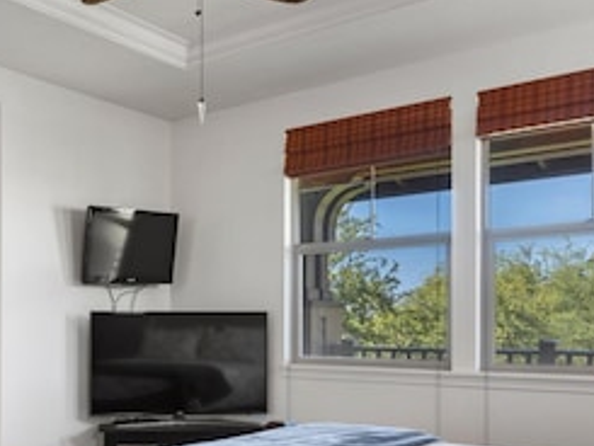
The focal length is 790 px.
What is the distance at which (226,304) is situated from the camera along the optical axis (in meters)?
4.96

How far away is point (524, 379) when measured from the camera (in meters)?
3.93

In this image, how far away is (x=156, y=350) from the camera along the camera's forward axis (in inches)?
180

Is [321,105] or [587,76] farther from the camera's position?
[321,105]

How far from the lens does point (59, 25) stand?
3.61m

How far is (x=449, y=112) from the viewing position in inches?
168

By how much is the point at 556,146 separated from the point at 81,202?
257 centimetres

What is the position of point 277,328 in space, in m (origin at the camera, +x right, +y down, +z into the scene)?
(-0.13, 0.63, 4.72)

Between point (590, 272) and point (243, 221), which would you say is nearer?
point (590, 272)

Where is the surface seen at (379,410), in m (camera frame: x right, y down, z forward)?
(0.43, 1.01, 4.31)

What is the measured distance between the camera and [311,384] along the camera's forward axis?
4577 millimetres

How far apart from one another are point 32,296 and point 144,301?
3.01 ft

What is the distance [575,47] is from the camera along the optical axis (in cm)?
400

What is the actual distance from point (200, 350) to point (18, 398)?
1102mm

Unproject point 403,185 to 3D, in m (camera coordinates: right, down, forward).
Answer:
(0.56, -0.19, 4.58)

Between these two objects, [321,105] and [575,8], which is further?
[321,105]

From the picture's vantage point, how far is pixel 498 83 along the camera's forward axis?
164 inches

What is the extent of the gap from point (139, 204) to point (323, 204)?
3.87 feet

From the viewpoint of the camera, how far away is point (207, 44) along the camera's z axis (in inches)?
165

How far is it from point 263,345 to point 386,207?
41.9 inches

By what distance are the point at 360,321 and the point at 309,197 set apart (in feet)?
2.67
